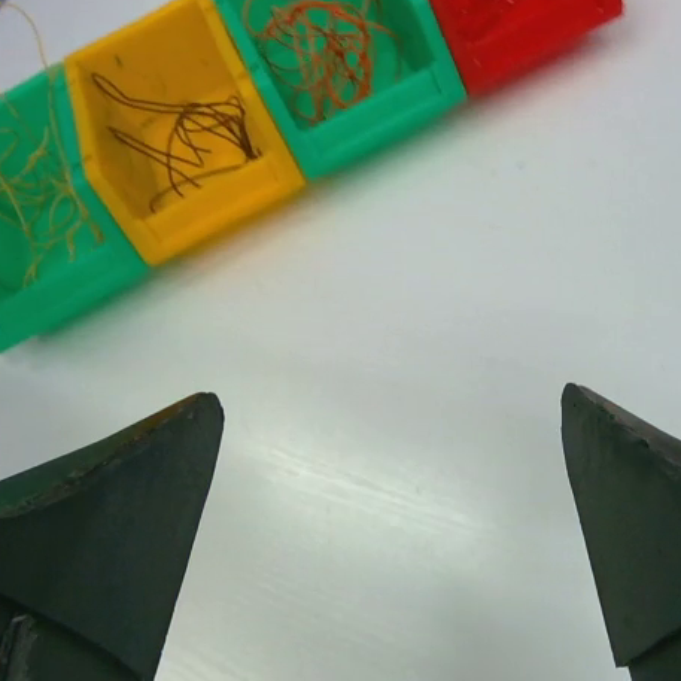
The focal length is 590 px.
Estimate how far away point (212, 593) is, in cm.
31.0
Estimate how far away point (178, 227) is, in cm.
38.3
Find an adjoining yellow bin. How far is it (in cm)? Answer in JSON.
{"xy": [187, 155], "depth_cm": 46.1}
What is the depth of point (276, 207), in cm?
42.2
